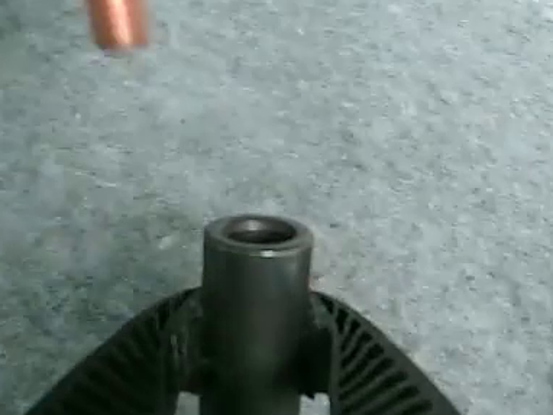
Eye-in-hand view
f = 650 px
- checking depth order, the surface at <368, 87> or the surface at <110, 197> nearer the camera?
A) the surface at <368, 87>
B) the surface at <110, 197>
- B) the surface at <110, 197>
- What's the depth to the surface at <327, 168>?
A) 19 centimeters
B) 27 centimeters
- B) 27 centimeters
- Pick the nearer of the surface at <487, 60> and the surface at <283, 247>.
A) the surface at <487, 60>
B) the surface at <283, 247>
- B) the surface at <283, 247>
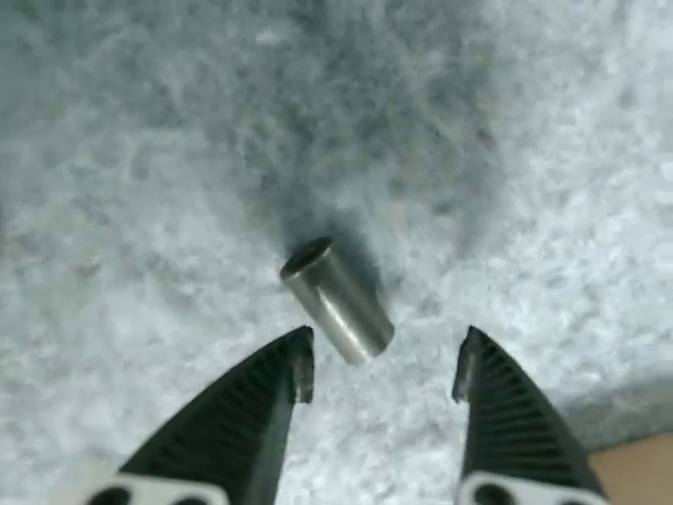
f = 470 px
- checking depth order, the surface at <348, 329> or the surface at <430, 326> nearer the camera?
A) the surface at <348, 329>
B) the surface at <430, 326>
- A) the surface at <348, 329>
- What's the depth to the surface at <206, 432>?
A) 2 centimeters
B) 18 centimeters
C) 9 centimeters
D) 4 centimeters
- C) 9 centimeters
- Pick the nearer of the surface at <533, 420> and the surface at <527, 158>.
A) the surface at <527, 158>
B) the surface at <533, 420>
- B) the surface at <533, 420>
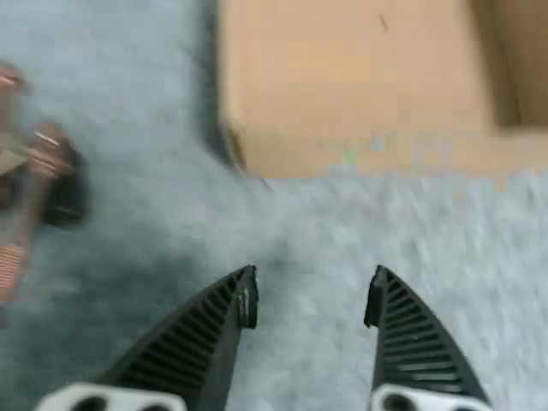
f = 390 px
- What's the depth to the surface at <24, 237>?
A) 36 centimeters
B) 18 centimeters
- B) 18 centimeters
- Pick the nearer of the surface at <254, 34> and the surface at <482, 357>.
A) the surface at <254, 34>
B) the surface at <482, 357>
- B) the surface at <482, 357>
